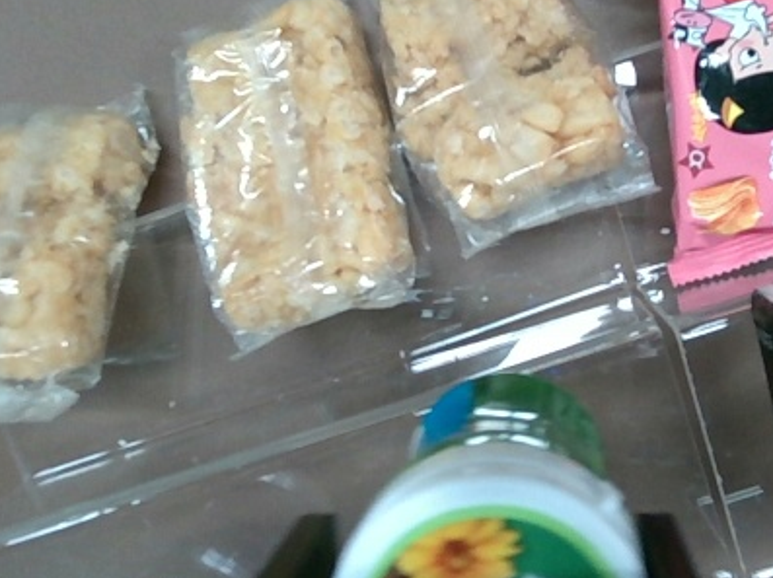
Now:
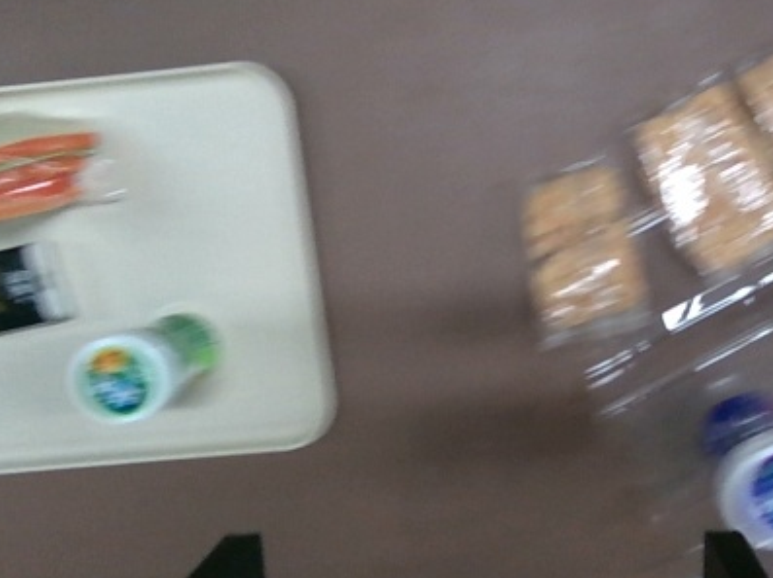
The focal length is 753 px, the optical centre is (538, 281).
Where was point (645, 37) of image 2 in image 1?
out of view
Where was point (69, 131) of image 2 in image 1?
out of view
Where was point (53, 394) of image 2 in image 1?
out of view
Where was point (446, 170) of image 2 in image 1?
out of view
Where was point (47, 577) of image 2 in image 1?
out of view
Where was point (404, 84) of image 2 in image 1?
out of view
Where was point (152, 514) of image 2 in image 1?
out of view
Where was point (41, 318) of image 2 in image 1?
out of view
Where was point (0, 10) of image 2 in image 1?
out of view
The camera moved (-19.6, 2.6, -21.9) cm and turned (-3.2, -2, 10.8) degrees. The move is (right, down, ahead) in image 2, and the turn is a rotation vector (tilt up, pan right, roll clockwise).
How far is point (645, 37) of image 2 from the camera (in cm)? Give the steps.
In image 1: out of view, so can't triangulate
Depth by eye ≈ 49.2 cm
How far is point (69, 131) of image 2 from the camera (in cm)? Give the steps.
In image 1: out of view, so can't triangulate
Depth by eye ≈ 50.0 cm
